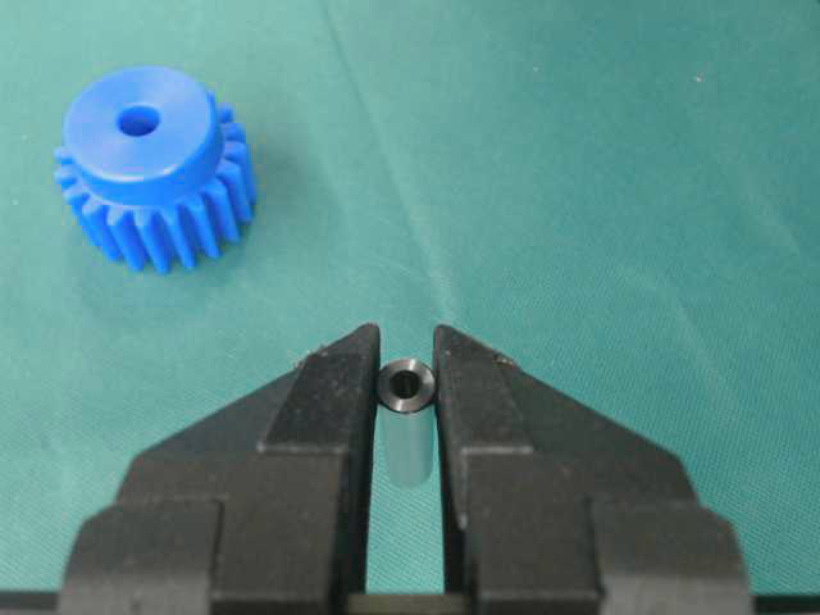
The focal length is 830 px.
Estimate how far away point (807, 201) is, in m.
0.315
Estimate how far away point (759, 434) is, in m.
0.268
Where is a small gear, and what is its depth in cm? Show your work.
Location: (155, 173)
Endpoints: (103, 79), (209, 256)
Size in pixels = √((209 − 103)² + (256 − 79)²) = 206 px
True size ≈ 6.8 cm
Depth = focal length × true size / size in pixels = 830 × 6.8 / 206 = 27.4 cm
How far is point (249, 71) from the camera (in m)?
0.343
